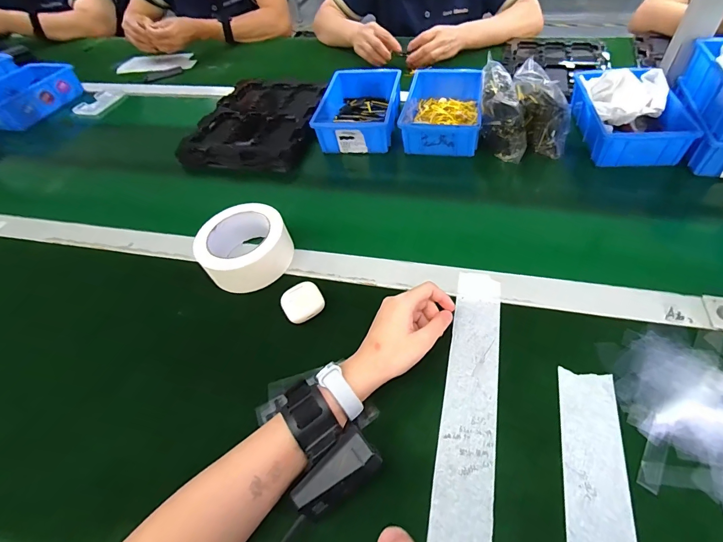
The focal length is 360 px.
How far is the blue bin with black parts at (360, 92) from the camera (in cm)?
69.7
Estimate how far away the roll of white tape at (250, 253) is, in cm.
48.4
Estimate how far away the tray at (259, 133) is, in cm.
73.6
